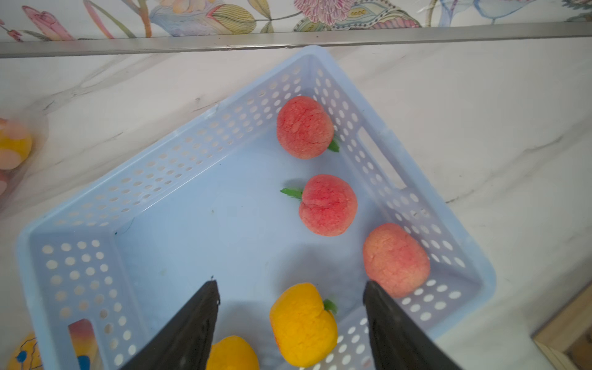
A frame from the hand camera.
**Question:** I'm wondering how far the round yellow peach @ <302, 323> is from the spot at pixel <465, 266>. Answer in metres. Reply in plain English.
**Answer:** It's about 0.145m.

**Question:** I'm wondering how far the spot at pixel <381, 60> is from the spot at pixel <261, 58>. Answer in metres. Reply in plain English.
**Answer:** It's about 0.173m.

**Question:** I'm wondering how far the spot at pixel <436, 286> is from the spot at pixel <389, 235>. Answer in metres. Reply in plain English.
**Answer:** It's about 0.057m.

